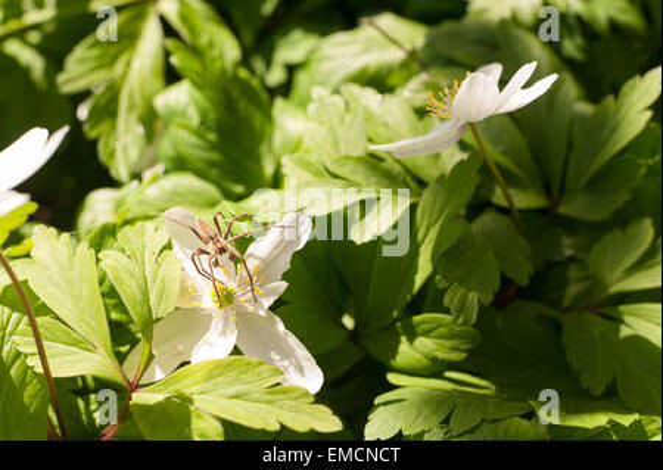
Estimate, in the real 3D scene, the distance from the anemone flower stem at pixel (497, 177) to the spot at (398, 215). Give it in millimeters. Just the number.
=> 20
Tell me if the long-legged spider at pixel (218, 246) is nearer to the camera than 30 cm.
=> yes
